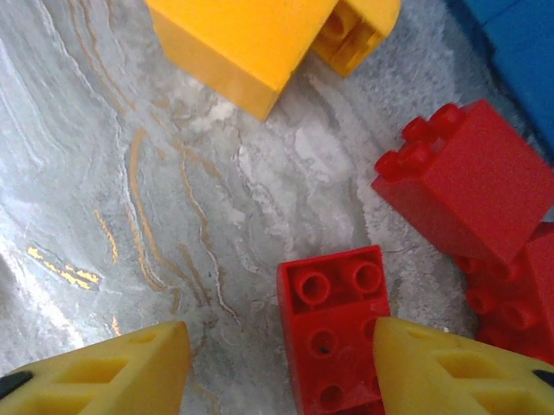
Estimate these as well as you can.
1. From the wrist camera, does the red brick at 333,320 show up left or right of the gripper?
right
